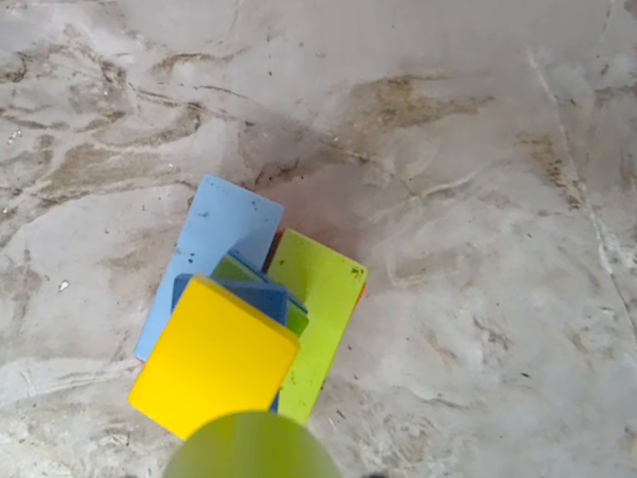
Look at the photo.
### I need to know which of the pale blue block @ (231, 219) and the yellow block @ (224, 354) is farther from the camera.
The pale blue block is the farther one.

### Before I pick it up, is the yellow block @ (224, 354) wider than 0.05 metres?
No.

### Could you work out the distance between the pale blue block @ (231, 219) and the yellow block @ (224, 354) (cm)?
The distance is about 7 centimetres.

